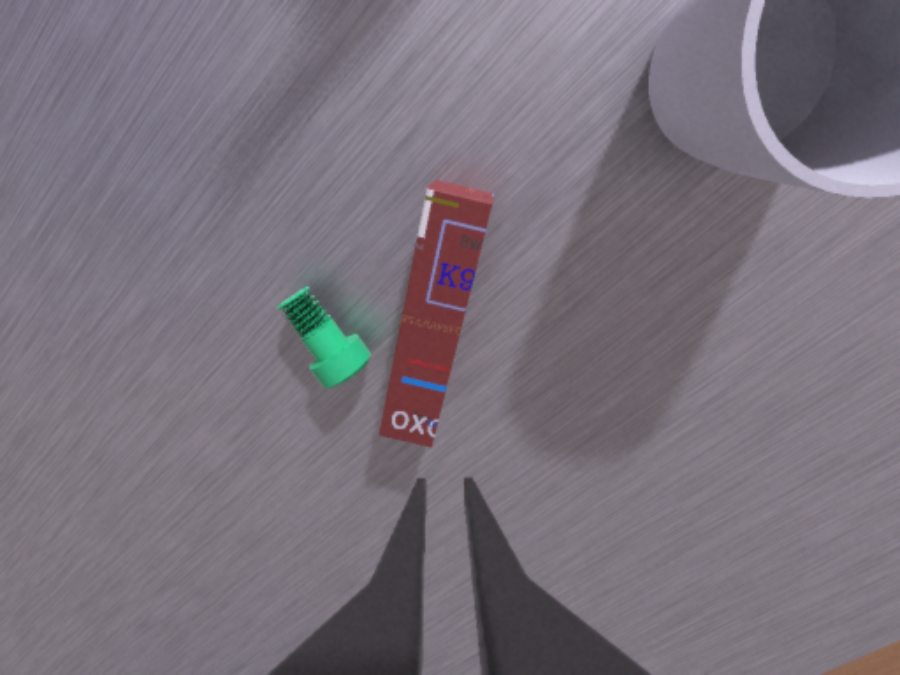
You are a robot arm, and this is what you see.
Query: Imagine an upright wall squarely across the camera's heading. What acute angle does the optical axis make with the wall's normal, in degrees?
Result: approx. 67°
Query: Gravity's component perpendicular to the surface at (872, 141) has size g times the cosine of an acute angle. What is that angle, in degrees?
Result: approx. 88°
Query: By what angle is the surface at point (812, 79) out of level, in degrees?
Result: approx. 0°
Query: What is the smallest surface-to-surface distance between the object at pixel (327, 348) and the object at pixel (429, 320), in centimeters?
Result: approx. 1.5 cm
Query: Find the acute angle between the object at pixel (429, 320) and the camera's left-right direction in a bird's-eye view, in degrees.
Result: approx. 77°
